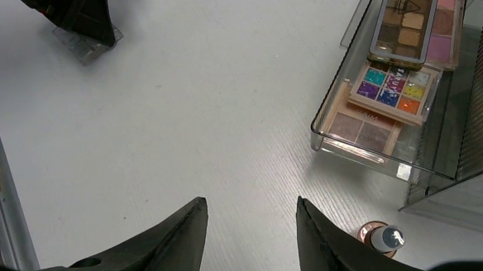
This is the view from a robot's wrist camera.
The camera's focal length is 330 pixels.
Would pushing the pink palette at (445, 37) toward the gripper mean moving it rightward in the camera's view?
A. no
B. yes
A
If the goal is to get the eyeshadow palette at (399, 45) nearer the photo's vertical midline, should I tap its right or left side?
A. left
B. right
B
